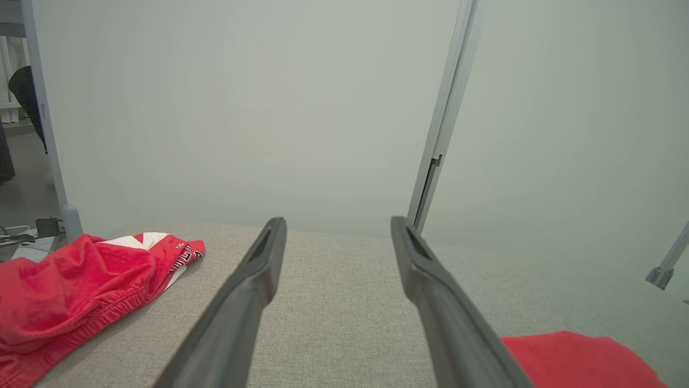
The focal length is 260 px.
Could you estimate how far the crumpled garment @ (76, 283) is from the camera (meters)? Roughly is fine.
0.23 meters
Along the viewing direction, how far away is the folded garment @ (570, 358) (meters)? Roughly is fine.
0.22 meters
Which of pixel (470, 77) and pixel (231, 254) is the camera farther from?
Pixel (470, 77)
At what distance from the camera does pixel (206, 49) appear (meters)? Roughly is fine.
0.59 meters
Can you tell me which is farther away, pixel (275, 53) or pixel (345, 198)?
Pixel (345, 198)
For this image, determine the depth of pixel (342, 342). I need it in meters. Roughly is fine.
0.26 meters
Need depth of pixel (152, 132) from the camera. I need it in meters. Roughly is fine.
0.65 meters
